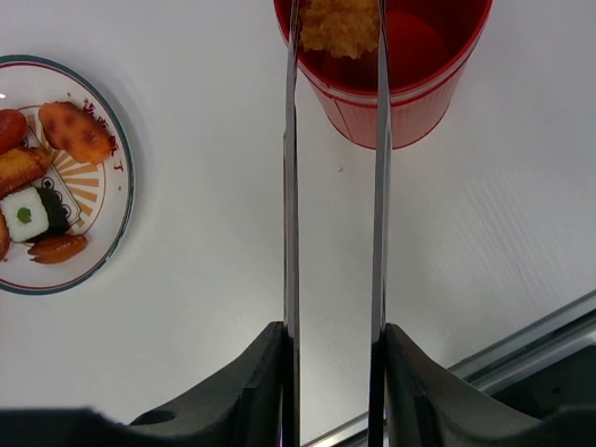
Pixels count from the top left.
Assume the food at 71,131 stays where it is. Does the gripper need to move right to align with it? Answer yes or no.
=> No
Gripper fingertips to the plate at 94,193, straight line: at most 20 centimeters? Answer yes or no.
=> No
